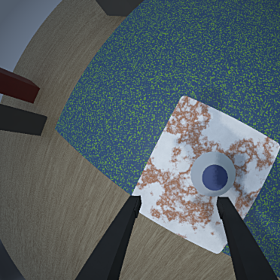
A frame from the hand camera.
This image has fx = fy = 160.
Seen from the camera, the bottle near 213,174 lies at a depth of 16.2 centimeters.
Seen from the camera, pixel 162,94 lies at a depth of 36.7 centimeters.
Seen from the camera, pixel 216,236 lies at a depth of 27.4 centimeters.
